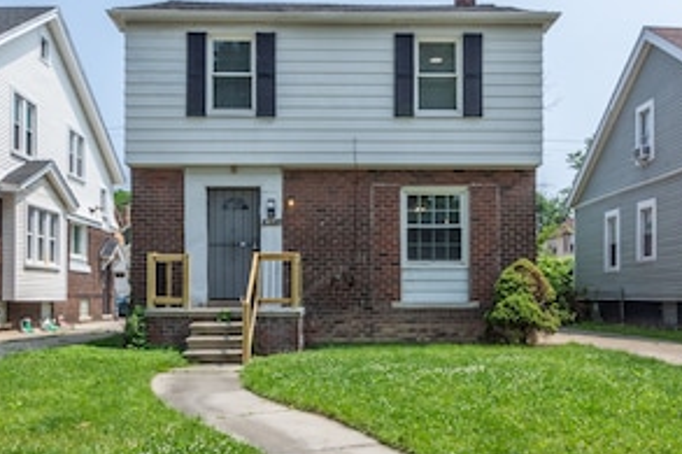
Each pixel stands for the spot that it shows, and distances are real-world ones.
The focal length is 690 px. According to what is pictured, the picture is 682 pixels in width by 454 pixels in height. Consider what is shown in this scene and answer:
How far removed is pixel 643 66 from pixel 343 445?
1691 centimetres

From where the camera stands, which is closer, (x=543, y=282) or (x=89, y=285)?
(x=543, y=282)

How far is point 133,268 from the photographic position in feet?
39.0

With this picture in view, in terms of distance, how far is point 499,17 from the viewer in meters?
12.4

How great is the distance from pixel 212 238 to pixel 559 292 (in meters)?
12.3

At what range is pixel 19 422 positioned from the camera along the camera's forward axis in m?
5.45

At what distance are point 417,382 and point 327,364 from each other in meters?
1.95

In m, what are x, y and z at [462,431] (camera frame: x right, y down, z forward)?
(0.91, 1.55, 5.12)

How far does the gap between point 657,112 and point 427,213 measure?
8.67 meters

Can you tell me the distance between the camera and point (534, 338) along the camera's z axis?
1161cm

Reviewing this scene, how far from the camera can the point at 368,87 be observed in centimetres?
1257

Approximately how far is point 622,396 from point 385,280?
6275mm

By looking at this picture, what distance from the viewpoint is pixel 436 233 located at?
1247 centimetres

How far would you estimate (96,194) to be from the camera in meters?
24.0

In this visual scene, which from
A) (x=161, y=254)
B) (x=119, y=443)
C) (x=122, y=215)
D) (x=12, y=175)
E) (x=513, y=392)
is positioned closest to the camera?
(x=119, y=443)

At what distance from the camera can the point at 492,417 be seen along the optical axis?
214 inches

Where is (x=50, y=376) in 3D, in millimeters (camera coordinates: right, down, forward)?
(-3287, 1697, 7743)

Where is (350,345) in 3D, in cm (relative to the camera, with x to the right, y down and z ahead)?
(16, 206, 1178)

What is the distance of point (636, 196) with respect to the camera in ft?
61.5

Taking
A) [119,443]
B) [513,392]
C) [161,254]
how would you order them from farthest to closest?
[161,254]
[513,392]
[119,443]

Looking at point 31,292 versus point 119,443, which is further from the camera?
point 31,292

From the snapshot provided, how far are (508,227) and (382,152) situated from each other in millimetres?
2584

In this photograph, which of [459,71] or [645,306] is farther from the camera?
[645,306]
